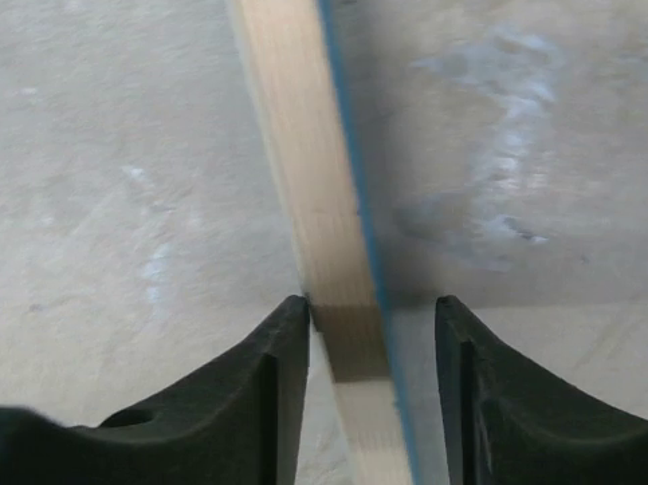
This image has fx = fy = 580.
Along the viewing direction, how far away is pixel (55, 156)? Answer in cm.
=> Approx. 14.5 cm.
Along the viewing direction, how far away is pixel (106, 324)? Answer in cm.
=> Approx. 16.7 cm.
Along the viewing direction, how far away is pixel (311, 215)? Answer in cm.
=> Approx. 13.5 cm.
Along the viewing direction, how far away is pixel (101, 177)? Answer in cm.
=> Approx. 14.6 cm.
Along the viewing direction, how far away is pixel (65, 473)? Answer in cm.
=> Approx. 4.4 cm.
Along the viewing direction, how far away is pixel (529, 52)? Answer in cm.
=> Approx. 12.1 cm.
